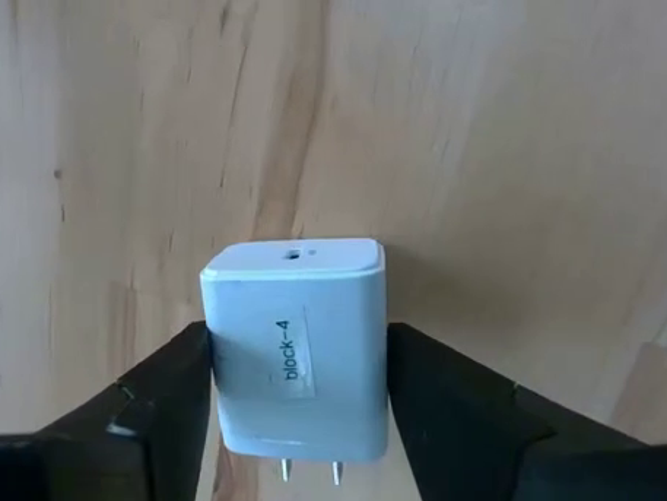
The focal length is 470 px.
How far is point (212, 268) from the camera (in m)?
0.10
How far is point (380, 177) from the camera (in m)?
0.11
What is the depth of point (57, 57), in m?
0.12
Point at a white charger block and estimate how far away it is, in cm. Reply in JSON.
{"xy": [298, 351], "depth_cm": 9.3}
